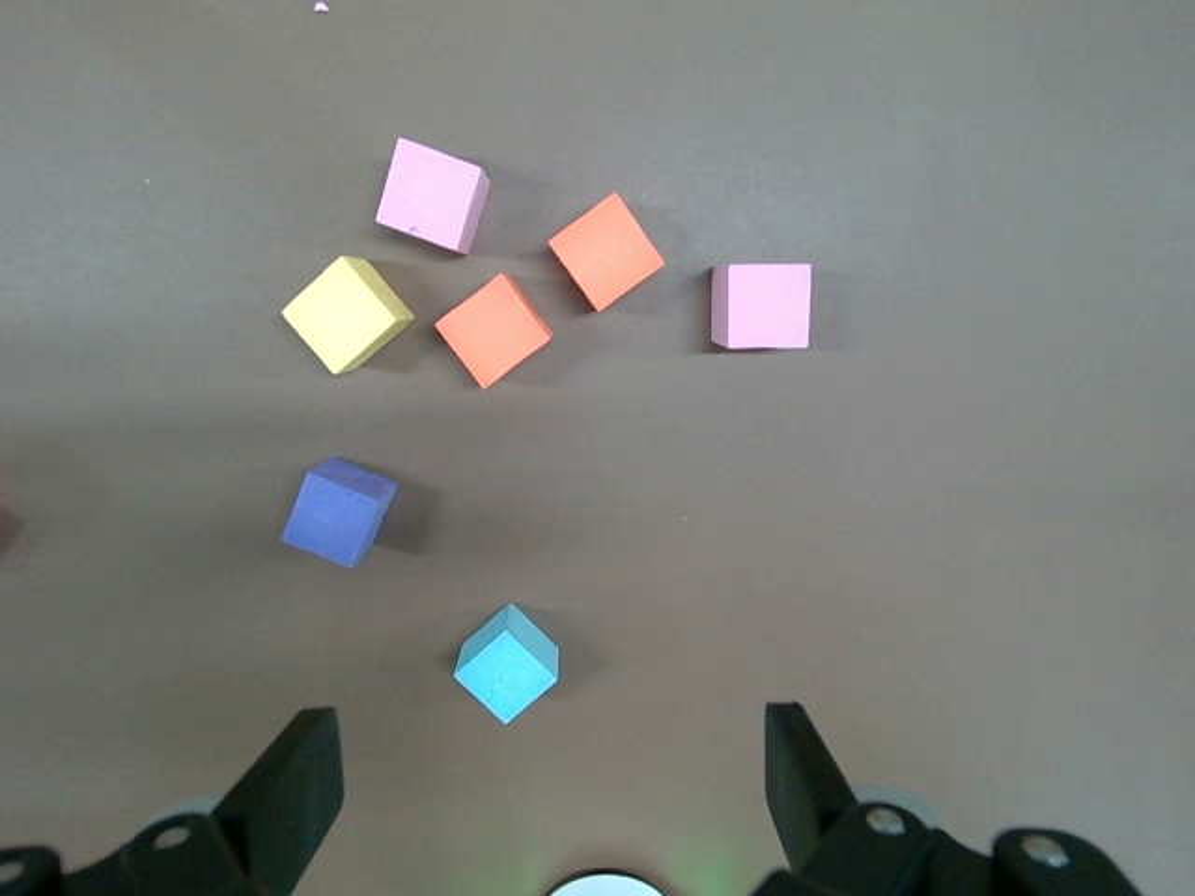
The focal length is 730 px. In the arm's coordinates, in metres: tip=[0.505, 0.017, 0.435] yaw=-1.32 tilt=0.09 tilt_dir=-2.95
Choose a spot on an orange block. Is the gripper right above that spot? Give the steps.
Orange block: at (607, 252)
Where the gripper would land: (585, 415)
Gap right in the image ~ 0.019 m
Gap up in the image ~ 0.126 m
Image right, in the arm's axes = (cos(yaw), sin(yaw)) = (cos(-1.32), sin(-1.32)) = (0.248, -0.969)
Image up, in the arm's axes = (-sin(yaw), cos(yaw)) = (0.969, 0.248)
Move = gap right * image right + gap up * image up = 0.019 * (0.248, -0.969) + 0.126 * (0.969, 0.248) = (0.127, 0.013) m
Goal = tip + move = (0.505, 0.017) + (0.127, 0.013) = (0.632, 0.030) m
Distance to move = sqrt(0.127**2 + 0.013**2) = 0.128 m
Lined up (within 0.02 m)? 0.128 >= 0.02, so no
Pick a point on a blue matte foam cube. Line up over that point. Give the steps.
Blue matte foam cube: at (508, 663)
Where the gripper would land: (585, 415)
Gap right in the image ~ -0.064 m
Gap up in the image ~ -0.190 m
Image right, in the arm's axes = (cos(yaw), sin(yaw)) = (cos(-1.32), sin(-1.32)) = (0.248, -0.969)
Image up, in the arm's axes = (-sin(yaw), cos(yaw)) = (0.969, 0.248)
Move = gap right * image right + gap up * image up = -0.064 * (0.248, -0.969) + (-0.190) * (0.969, 0.248) = (-0.200, 0.015) m
Goal = tip + move = (0.505, 0.017) + (-0.200, 0.015) = (0.305, 0.032) m
Distance to move = sqrt((-0.200)**2 + 0.015**2) = 0.201 m
Lined up before moving (within 0.02 m)? 0.201 >= 0.02, so no
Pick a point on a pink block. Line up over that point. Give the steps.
Pink block: at (434, 196)
Where the gripper would land: (585, 415)
Gap right in the image ~ -0.102 m
Gap up in the image ~ 0.166 m
Image right, in the arm's axes = (cos(yaw), sin(yaw)) = (cos(-1.32), sin(-1.32)) = (0.248, -0.969)
Image up, in the arm's axes = (-sin(yaw), cos(yaw)) = (0.969, 0.248)
Move = gap right * image right + gap up * image up = -0.102 * (0.248, -0.969) + 0.166 * (0.969, 0.248) = (0.136, 0.140) m
Goal = tip + move = (0.505, 0.017) + (0.136, 0.140) = (0.641, 0.157) m
Distance to move = sqrt(0.136**2 + 0.140**2) = 0.195 m
Lined up before moving (within 0.02 m)? 0.195 >= 0.02, so no
